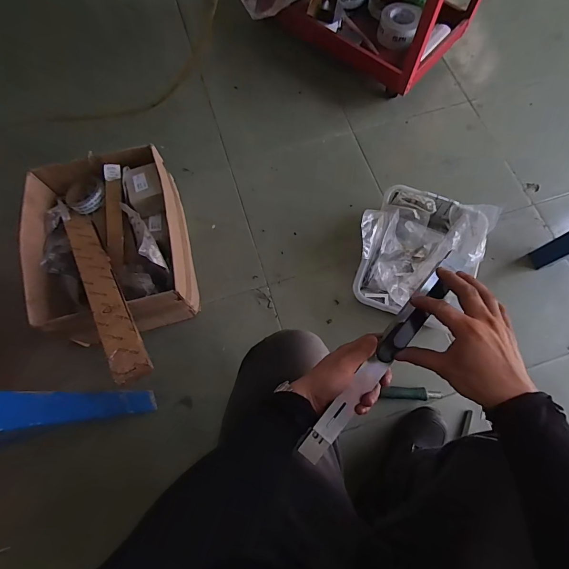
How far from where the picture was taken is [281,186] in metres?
1.022

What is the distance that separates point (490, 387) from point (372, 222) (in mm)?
582

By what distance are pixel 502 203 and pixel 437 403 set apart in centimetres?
62.2

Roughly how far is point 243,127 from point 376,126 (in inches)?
16.90

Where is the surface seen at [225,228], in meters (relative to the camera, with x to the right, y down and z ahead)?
(-0.170, -0.162, 0.973)

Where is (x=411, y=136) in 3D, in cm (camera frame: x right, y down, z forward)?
(40.4, -47.2, 107.4)

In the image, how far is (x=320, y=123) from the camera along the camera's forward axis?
1.100 meters

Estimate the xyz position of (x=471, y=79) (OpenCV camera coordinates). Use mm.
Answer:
(627, -688, 1132)

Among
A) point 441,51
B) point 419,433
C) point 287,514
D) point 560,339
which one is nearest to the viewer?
point 287,514

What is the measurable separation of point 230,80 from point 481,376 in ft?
3.832

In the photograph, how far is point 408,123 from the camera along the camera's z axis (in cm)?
108.1

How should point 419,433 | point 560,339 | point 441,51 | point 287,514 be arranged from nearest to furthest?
1. point 287,514
2. point 419,433
3. point 560,339
4. point 441,51

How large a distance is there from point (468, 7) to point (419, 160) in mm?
501

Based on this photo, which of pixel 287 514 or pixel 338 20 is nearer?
pixel 287 514

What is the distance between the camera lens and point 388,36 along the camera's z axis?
1.091 m

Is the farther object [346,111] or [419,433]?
[346,111]

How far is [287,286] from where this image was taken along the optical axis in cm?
92.2

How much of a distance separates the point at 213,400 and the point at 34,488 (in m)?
0.500

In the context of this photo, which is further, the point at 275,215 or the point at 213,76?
the point at 213,76

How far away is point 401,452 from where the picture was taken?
2.330 ft

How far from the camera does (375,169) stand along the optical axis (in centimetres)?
103.3

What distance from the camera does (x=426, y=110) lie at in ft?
3.556

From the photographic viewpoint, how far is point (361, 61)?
111.4 centimetres
